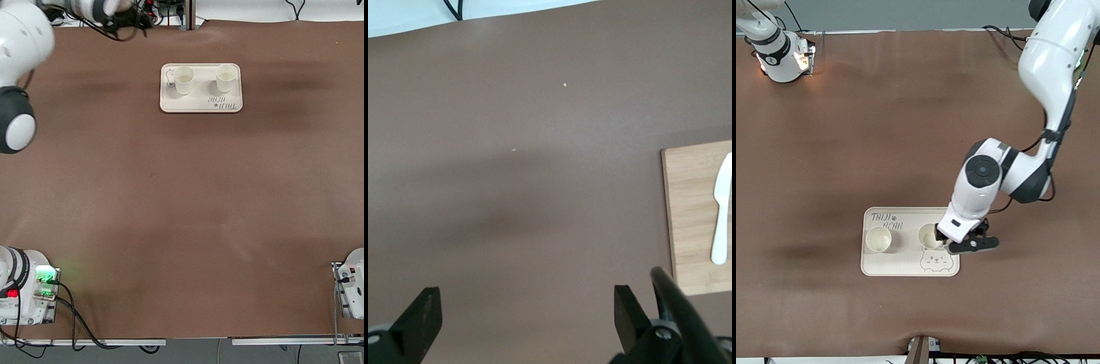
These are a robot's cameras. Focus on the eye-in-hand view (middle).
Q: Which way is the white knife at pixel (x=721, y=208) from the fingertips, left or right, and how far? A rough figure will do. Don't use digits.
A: twenty-eight centimetres to the right
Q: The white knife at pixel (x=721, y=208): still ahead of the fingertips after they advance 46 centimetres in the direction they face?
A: nope
